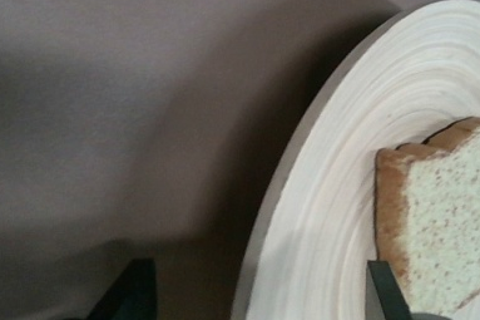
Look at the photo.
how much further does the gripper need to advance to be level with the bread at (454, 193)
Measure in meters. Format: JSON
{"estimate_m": 0.112}

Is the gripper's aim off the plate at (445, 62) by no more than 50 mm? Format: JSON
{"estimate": false}

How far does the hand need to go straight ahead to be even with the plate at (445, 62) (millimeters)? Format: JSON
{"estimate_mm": 107}

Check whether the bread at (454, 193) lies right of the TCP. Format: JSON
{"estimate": true}

